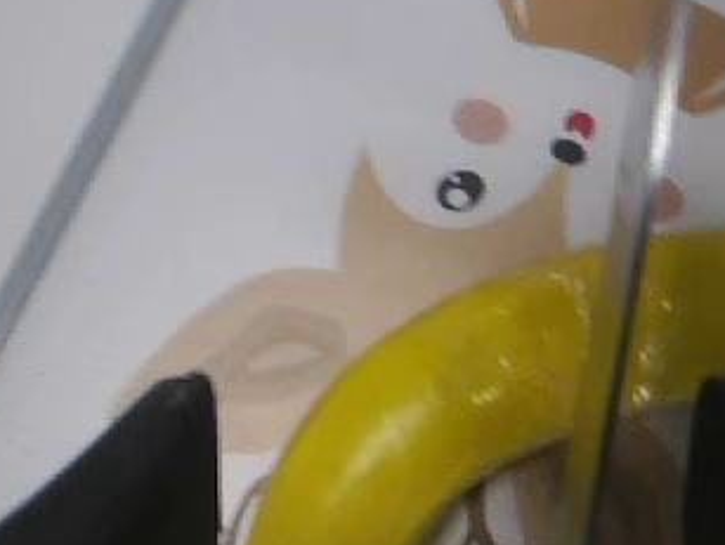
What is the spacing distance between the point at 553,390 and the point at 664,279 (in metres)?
0.033

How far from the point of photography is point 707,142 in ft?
0.845

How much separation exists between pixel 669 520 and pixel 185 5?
167 millimetres

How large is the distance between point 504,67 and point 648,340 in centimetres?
7.7

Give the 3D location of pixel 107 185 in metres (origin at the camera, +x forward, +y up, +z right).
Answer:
(0.288, 0.022, -0.062)

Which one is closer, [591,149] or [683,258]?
[683,258]

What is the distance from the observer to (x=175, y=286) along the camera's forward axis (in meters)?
0.281

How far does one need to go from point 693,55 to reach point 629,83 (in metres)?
0.016

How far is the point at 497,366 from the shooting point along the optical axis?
0.764 feet

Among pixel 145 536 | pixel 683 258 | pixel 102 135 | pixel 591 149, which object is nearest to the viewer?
pixel 145 536

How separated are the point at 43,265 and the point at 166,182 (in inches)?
1.41

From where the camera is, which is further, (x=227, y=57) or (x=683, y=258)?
(x=227, y=57)

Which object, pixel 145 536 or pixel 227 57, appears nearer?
pixel 145 536

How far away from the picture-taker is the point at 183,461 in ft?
0.361

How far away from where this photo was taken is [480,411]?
9.08 inches

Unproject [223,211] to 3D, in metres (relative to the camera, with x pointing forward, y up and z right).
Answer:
(0.280, 0.015, -0.033)

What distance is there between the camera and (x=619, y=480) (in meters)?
0.252

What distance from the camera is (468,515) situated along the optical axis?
0.847 feet

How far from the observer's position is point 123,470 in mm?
99

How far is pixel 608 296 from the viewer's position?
0.777ft

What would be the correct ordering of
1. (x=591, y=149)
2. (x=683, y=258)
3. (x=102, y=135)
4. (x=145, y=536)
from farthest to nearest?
(x=102, y=135) → (x=591, y=149) → (x=683, y=258) → (x=145, y=536)

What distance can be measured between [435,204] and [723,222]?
0.214ft

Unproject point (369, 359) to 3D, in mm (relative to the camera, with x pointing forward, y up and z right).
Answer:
(243, -18, 2)
